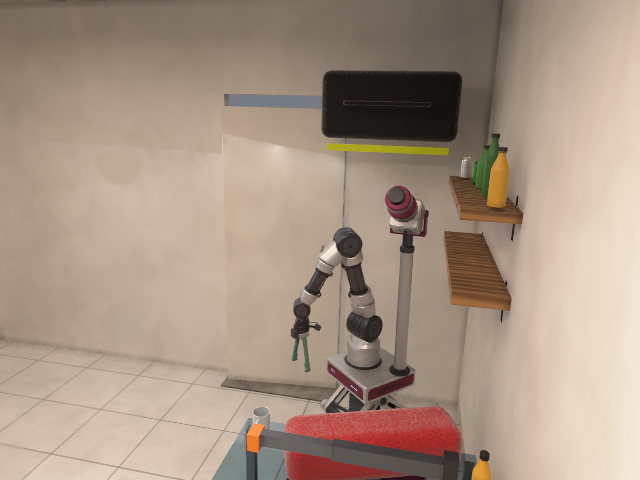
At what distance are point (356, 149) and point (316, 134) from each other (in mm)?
424

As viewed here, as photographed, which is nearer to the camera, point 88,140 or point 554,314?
point 554,314

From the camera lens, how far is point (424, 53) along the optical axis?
2882mm

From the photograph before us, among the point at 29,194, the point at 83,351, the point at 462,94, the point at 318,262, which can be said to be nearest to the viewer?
the point at 318,262

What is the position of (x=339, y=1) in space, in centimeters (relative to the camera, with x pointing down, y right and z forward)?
(-145.5, 11.9, 291.4)

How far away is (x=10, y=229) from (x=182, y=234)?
1527mm

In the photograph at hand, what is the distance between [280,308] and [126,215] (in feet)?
4.489

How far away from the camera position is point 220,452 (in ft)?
9.443

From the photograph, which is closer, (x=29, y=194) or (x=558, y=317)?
(x=558, y=317)

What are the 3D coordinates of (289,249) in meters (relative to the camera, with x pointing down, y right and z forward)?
(0.066, -0.212, 3.326)

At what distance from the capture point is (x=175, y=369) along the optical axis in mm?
3782

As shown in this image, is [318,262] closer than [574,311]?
No

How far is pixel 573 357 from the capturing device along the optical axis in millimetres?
1077

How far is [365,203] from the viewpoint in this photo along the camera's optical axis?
318.7 cm

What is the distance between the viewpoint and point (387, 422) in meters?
1.675

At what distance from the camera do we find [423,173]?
3.057 m

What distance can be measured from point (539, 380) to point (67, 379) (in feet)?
11.327

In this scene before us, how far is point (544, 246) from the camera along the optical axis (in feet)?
4.605

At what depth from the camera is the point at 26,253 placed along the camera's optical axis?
3.898 metres

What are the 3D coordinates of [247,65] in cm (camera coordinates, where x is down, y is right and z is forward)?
(-114.4, -47.5, 313.1)

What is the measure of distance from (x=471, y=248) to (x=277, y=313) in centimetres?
154.5

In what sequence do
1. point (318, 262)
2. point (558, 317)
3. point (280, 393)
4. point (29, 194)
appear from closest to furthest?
point (558, 317) → point (318, 262) → point (280, 393) → point (29, 194)

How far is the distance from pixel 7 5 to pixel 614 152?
4014mm
